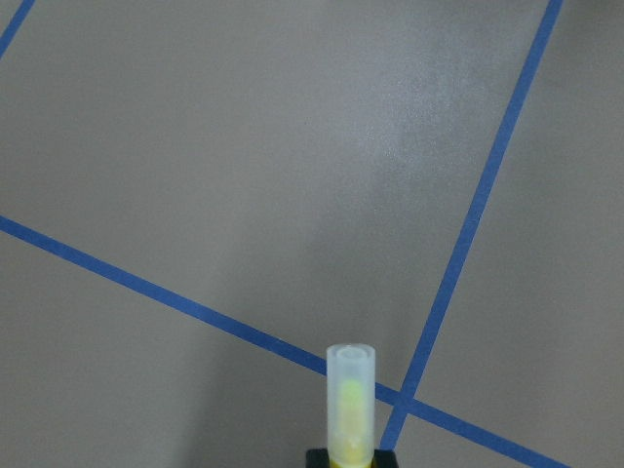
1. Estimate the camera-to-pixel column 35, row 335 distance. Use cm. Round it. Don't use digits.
Thirty-three centimetres
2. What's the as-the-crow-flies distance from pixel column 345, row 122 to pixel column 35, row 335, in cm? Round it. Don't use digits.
Twenty-eight centimetres
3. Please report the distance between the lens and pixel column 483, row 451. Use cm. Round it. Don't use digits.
Thirty centimetres
